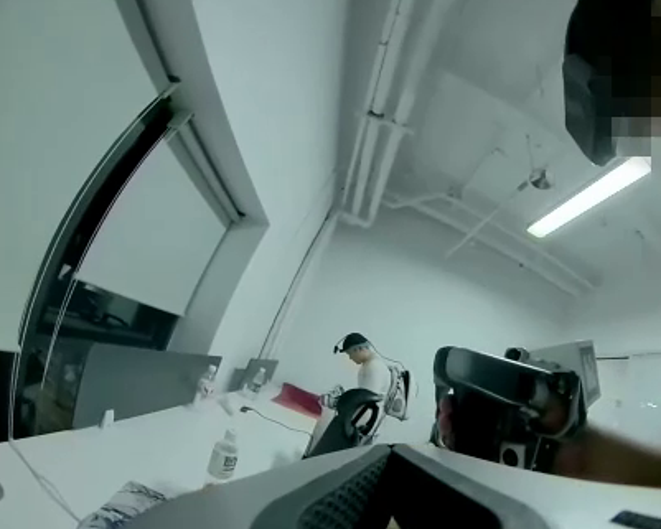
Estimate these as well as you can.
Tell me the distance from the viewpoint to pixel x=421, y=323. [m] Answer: 2.58 m
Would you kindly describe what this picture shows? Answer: A tilted, wide-angle view of a white room with exposed ceiling pipes, where a person in a dark cap and a backpack stands by a long table with clear bottles on it, and a dark handheld device is in the foreground.
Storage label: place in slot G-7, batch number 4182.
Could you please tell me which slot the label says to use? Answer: G-7
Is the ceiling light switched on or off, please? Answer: Switched on
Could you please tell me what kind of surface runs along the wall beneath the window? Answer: A long white table
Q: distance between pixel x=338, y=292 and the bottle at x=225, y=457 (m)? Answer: 2.37 m
